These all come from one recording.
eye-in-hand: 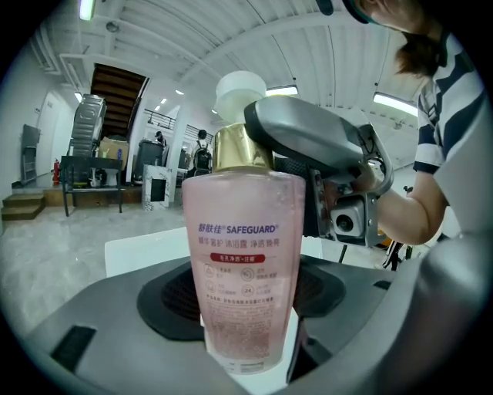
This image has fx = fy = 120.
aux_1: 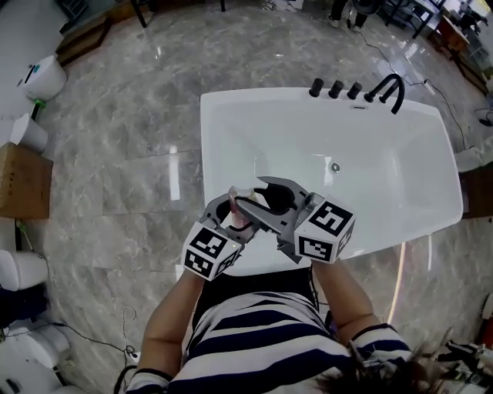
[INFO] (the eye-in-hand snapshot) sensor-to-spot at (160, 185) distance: 1.82 m.
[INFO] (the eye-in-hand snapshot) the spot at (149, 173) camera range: 1.60 m.
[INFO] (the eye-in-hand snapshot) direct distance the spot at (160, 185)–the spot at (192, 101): 2.02 m.
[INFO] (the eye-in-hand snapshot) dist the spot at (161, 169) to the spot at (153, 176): 0.19 m.
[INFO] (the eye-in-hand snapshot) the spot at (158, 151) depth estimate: 2.14 m.
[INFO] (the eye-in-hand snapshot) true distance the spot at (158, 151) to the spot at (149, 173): 0.89 m.
